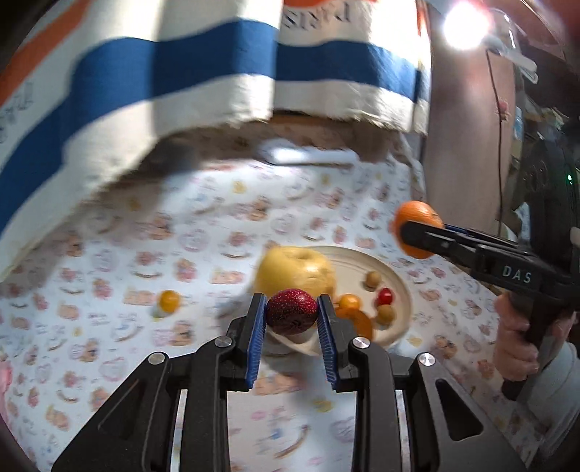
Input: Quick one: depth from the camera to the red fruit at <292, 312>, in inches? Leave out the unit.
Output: 4.1
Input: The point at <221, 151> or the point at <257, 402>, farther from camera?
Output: point at <221, 151>
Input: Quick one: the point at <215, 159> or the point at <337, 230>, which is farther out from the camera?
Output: point at <337, 230>
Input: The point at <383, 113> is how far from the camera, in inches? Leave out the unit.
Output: 9.7
